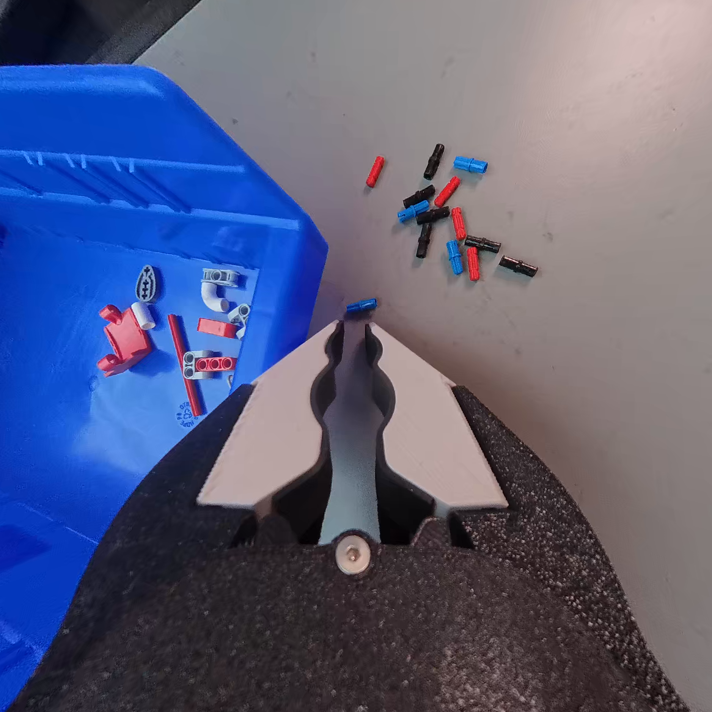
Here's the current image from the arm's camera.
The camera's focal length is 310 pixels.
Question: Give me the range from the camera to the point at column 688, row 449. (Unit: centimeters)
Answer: Relative to the camera, the point at column 688, row 449 sits at a depth of 11.9 cm.

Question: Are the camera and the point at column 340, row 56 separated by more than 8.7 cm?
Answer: Yes

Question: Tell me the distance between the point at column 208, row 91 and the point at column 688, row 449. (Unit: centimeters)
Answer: The point at column 688, row 449 lies at a distance from the point at column 208, row 91 of about 31.8 cm.

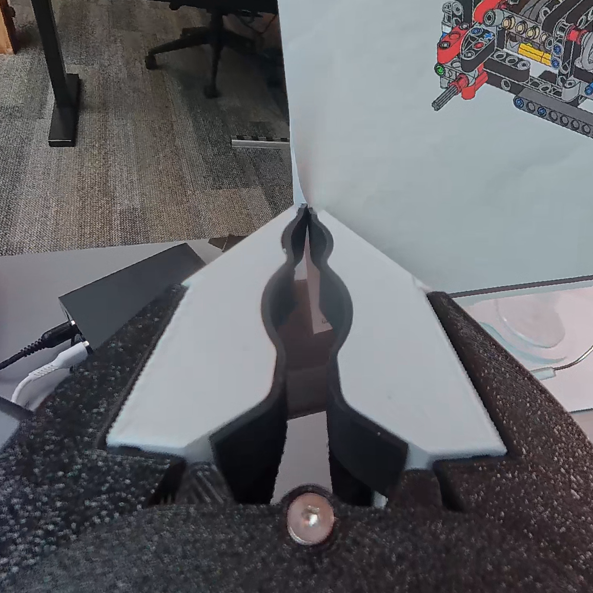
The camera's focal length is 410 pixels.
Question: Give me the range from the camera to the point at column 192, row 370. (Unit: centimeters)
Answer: Relative to the camera, the point at column 192, row 370 sits at a depth of 7.9 cm.

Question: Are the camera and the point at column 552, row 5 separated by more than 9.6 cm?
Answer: Yes

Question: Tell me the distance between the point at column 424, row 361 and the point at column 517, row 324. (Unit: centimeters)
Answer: The point at column 517, row 324 lies at a distance from the point at column 424, row 361 of about 33.5 cm.

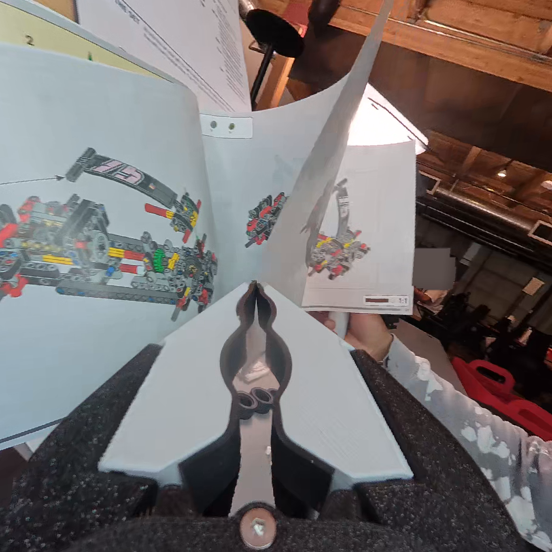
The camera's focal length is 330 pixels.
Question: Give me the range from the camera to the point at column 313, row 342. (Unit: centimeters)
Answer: Relative to the camera, the point at column 313, row 342 sits at a depth of 9.7 cm.

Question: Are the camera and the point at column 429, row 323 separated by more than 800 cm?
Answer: No

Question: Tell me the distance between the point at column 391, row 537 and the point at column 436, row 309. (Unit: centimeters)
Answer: The point at column 436, row 309 lies at a distance from the point at column 391, row 537 of about 430.2 cm.

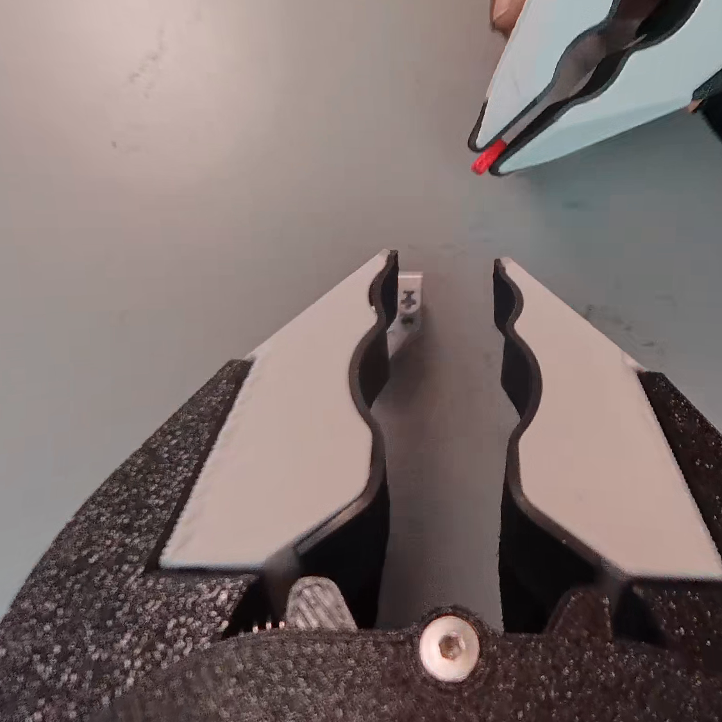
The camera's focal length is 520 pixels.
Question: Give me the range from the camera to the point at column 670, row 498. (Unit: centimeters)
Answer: Relative to the camera, the point at column 670, row 498 sits at a depth of 6.7 cm.

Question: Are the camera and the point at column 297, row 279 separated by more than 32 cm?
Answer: No

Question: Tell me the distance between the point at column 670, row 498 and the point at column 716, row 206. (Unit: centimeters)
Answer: The point at column 716, row 206 lies at a distance from the point at column 670, row 498 of about 21.1 cm.

